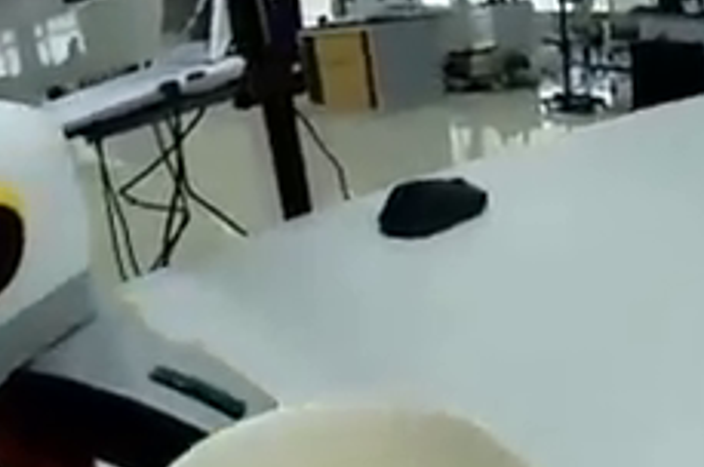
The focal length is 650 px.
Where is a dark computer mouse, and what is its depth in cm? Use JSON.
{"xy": [422, 204], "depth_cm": 54.0}
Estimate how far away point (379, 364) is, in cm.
36.6
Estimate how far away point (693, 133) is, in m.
0.740
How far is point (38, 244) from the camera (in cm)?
13.3
